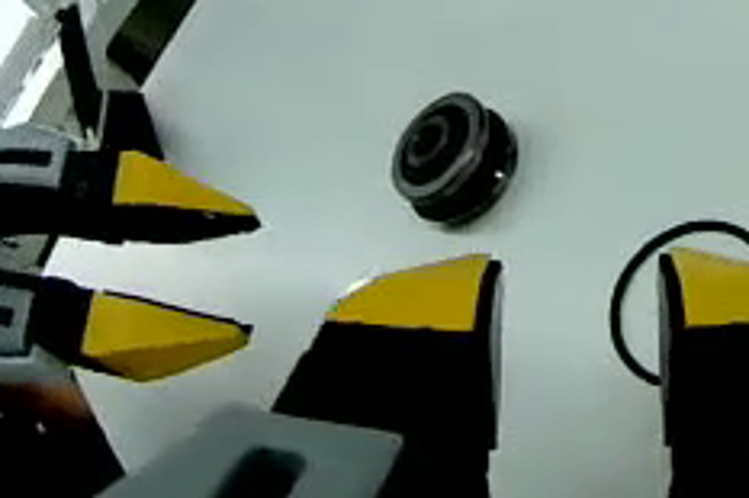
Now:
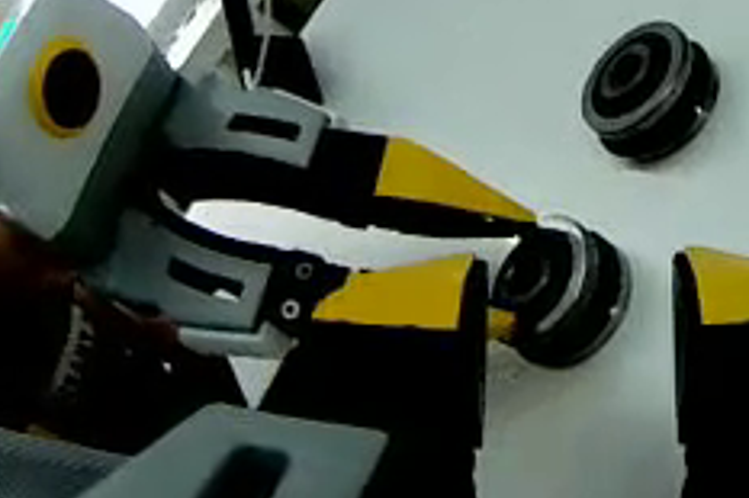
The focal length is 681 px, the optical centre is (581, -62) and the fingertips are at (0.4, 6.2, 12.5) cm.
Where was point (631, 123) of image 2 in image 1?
[436, 189]
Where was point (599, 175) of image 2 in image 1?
[415, 234]
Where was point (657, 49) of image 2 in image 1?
[455, 120]
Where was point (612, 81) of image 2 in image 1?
[416, 150]
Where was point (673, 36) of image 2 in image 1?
[470, 108]
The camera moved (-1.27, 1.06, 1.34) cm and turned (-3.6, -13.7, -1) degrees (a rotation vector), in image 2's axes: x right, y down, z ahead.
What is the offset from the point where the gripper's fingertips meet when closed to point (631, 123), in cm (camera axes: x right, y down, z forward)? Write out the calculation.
Same point in image 1: (436, 189)
Lens distortion: too large to triangulate
Depth ≈ 19.3 cm
Right of the camera ≈ 1.5 cm
Down from the camera ≈ 5.4 cm
Offset = (right, down, depth) - fingertips = (1.5, 5.4, 19.3) - (0.4, 6.2, 12.5) = (1.1, -0.8, 6.8) cm
Between the fingers? no
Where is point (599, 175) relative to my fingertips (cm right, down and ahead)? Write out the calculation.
Same point in image 1: (415, 234)
Lens distortion: too large to triangulate
Depth ≈ 21.4 cm
Right of the camera ≈ 0.6 cm
Down from the camera ≈ 7.8 cm
Offset = (right, down, depth) - fingertips = (0.6, 7.8, 21.4) - (0.4, 6.2, 12.5) = (0.2, 1.6, 8.9) cm
Between the fingers? no
